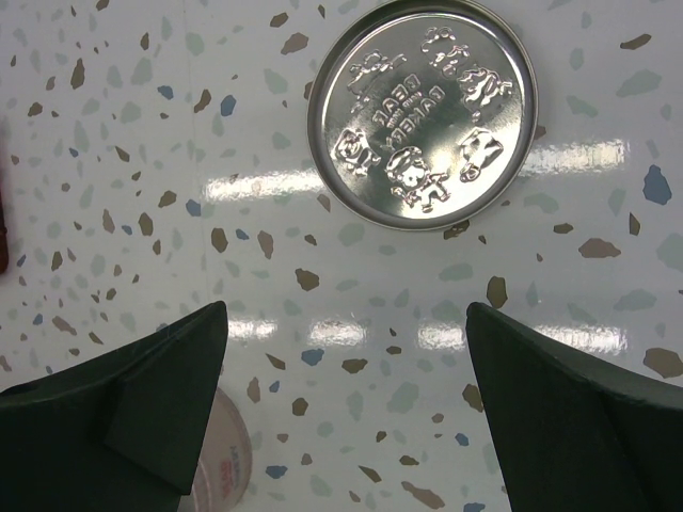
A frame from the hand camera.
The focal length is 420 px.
Length of the straight line joining the round tin lid at x=422, y=112 and the pale round disc at x=233, y=469? 28.6 cm.
distance camera the worktop at x=128, y=160 33.8 cm.
Estimate how far from the lens the round tin lid at x=422, y=112 is. 25.8 cm.
Quick one: depth of the spot at pixel x=227, y=434? 31.6 cm.
I want to know how far the pale round disc at x=233, y=469 is from the camera. 31.2 cm.
the depth at the spot at pixel x=19, y=320? 40.2 cm.
whats closer to the camera the spot at pixel x=296, y=368 or the spot at pixel x=493, y=415 The spot at pixel x=493, y=415.
Tell me the distance from the viewpoint to the spot at pixel x=145, y=82. 32.4 cm.
